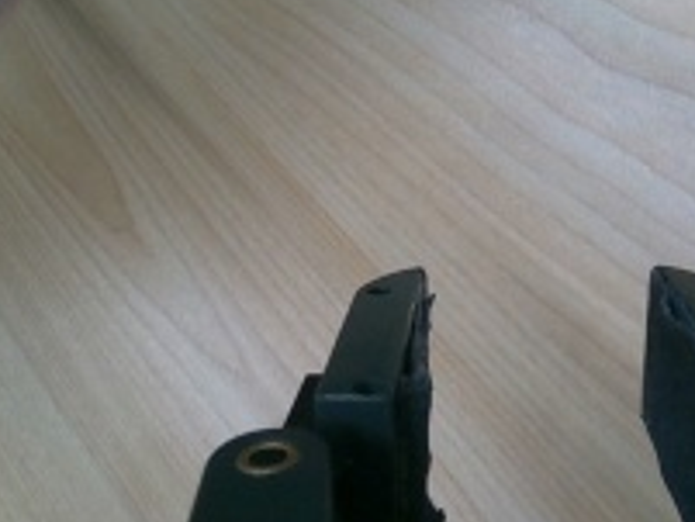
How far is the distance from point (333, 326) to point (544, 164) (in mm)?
59

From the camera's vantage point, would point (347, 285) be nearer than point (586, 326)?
No

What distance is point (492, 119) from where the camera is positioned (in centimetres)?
17.2

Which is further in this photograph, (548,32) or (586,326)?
(548,32)

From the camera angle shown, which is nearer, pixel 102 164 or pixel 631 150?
pixel 631 150

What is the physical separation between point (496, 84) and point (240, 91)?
0.07 metres

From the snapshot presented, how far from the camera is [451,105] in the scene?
177 mm

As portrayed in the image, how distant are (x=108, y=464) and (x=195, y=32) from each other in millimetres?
114

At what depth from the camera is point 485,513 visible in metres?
0.14

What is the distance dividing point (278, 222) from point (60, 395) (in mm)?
65

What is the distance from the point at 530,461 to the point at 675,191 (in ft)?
0.21

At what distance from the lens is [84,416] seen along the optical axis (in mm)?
185

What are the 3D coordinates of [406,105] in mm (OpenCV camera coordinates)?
(15, -37, 182)

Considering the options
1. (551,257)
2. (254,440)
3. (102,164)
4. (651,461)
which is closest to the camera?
(254,440)

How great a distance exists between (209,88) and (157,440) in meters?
0.09

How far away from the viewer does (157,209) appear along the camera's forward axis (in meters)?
0.20

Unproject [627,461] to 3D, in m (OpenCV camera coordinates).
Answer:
(0.054, 0.039, 0.137)

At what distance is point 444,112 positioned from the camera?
0.18 meters

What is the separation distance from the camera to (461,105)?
0.578 feet

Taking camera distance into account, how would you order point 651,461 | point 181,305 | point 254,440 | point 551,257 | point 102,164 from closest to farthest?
point 254,440, point 651,461, point 551,257, point 181,305, point 102,164

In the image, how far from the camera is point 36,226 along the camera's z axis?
0.21m

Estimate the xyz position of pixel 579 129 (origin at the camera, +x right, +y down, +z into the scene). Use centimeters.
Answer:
(5.2, -3.0, 16.3)

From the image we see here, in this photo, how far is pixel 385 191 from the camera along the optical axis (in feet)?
0.58
